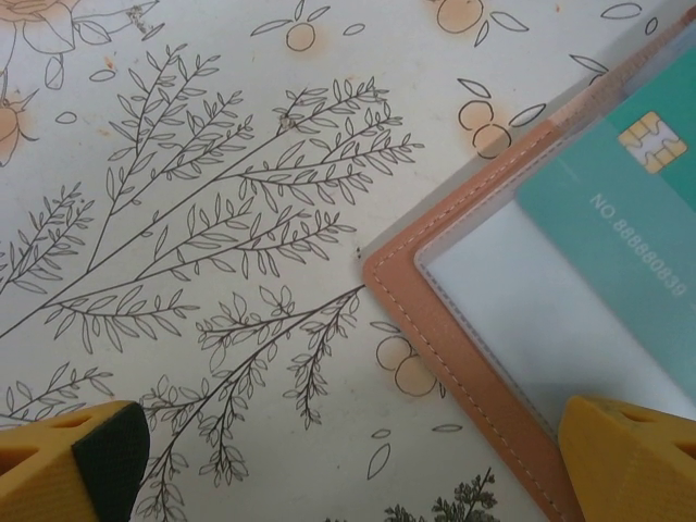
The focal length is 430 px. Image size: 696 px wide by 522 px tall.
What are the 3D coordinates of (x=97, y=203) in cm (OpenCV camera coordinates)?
(-6.7, -1.6, 11.6)

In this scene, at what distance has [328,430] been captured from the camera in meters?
0.104

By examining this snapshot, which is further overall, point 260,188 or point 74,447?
point 260,188

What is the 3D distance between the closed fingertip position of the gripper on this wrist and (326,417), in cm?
1.3

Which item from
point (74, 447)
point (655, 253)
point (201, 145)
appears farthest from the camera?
point (201, 145)

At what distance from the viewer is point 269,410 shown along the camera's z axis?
4.15 inches

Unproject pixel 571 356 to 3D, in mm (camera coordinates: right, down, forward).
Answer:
(50, 21, 94)

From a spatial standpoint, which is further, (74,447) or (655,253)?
(655,253)

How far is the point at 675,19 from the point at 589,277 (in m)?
0.073

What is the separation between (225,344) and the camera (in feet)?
0.355

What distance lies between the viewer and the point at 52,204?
117mm

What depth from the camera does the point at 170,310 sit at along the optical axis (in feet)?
0.363

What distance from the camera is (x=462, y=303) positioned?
9.8 cm

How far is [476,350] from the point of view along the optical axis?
0.098 meters

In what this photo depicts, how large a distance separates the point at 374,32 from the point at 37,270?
11.2 centimetres

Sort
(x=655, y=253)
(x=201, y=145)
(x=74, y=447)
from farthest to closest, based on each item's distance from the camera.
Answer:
(x=201, y=145) → (x=655, y=253) → (x=74, y=447)

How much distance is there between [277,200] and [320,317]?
3.2 cm

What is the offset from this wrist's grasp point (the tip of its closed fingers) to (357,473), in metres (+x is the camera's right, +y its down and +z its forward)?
(0.001, 0.016, 0.008)

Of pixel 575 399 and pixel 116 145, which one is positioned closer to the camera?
pixel 575 399

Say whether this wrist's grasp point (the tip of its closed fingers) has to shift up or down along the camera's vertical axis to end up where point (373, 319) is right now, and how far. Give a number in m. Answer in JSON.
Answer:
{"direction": "up", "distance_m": 0.021}

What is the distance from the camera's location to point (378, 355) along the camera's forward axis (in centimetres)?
10.5

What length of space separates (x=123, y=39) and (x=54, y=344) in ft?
0.286

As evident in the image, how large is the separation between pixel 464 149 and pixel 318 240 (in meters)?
0.044

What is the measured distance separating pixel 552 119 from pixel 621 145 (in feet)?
0.057

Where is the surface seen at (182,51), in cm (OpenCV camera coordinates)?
(-4.5, -5.9, 11.9)

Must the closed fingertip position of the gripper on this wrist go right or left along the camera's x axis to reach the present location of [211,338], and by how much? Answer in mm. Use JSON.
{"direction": "left", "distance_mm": 35}

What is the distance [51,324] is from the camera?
0.371 ft
